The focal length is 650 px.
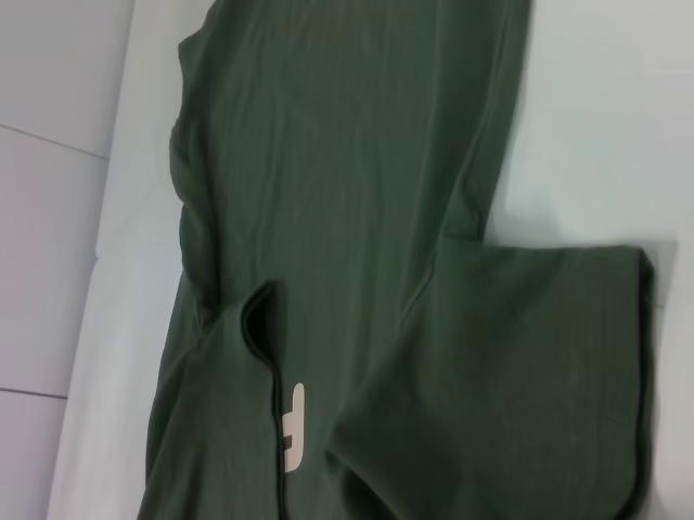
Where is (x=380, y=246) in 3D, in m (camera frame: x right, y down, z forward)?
(0.014, -0.009, 0.343)

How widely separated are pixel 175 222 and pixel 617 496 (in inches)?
21.63

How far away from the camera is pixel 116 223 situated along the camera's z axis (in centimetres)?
90.8

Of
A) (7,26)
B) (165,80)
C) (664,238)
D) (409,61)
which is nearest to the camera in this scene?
(664,238)

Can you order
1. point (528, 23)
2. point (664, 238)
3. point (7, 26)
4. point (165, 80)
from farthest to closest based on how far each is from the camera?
point (7, 26)
point (165, 80)
point (528, 23)
point (664, 238)

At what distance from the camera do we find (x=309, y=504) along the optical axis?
34.1 cm

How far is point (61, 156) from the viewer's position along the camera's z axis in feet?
3.381

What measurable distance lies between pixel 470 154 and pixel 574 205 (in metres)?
0.063

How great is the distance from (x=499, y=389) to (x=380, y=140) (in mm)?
170

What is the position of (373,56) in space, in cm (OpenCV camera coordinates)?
(1.2, -12.5, 39.6)

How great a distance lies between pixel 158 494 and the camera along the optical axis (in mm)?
475

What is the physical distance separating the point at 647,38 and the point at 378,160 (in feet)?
0.525

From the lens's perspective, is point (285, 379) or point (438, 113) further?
point (285, 379)

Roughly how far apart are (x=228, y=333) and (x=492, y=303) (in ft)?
0.787

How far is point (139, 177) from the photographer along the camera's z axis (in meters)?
0.855

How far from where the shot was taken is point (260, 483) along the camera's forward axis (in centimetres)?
38.7

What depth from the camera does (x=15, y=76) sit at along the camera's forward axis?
1.020 metres

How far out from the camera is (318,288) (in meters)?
0.389

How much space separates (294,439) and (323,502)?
0.166 ft

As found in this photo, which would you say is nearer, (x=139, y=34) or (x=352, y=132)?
(x=352, y=132)

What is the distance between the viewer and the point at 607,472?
0.682ft

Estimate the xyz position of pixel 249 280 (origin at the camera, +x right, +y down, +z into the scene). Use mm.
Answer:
(-75, 12, 477)

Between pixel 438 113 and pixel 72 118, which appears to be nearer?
pixel 438 113
